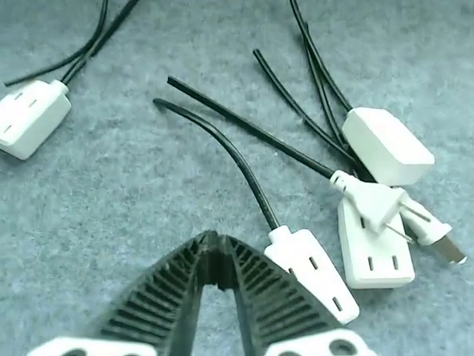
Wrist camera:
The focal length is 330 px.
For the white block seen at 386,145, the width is 3.5 cm.
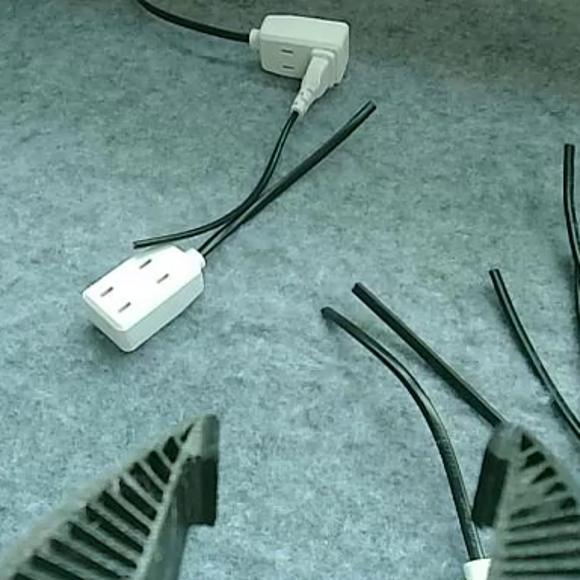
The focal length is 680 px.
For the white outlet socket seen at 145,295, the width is 3.4 cm.
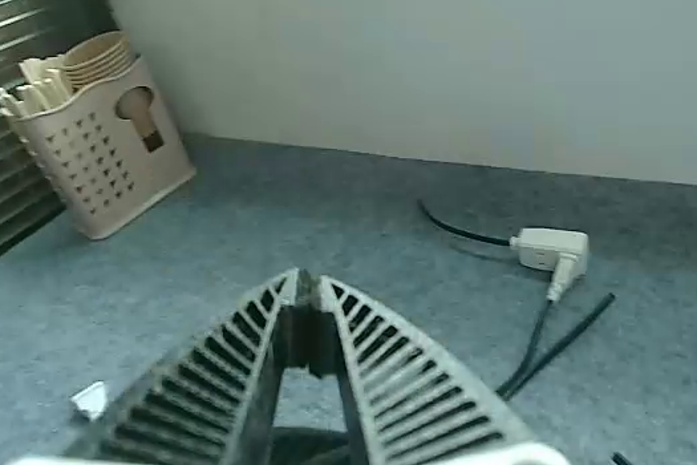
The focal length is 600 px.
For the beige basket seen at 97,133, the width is 14.7 cm.
